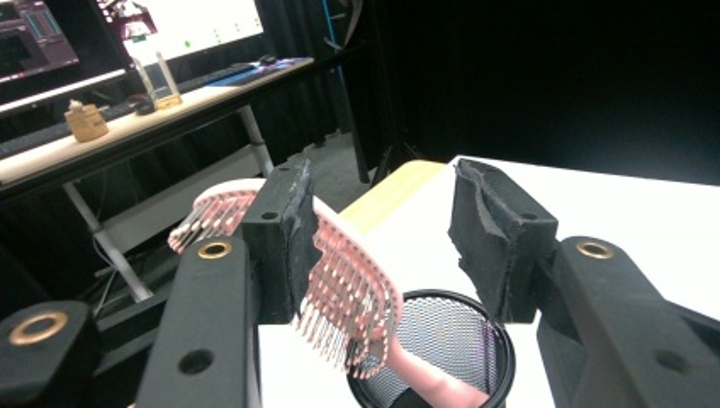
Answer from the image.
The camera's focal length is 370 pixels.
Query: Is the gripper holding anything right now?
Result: No, its fingers are open with nothing gripped between them.
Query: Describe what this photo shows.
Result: A dark two-fingered gripper is open above a white table, with a pink hairbrush leaning in a black mesh cup in front of it. In the background there is a long desk with lit screens and some small items, and dark curtains hang around the area.
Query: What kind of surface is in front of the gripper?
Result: It is a white tabletop with a light wood-coloured section at its far edge.
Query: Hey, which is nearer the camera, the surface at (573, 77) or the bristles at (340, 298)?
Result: bristles at (340, 298)
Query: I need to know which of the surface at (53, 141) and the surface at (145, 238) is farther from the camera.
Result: surface at (145, 238)
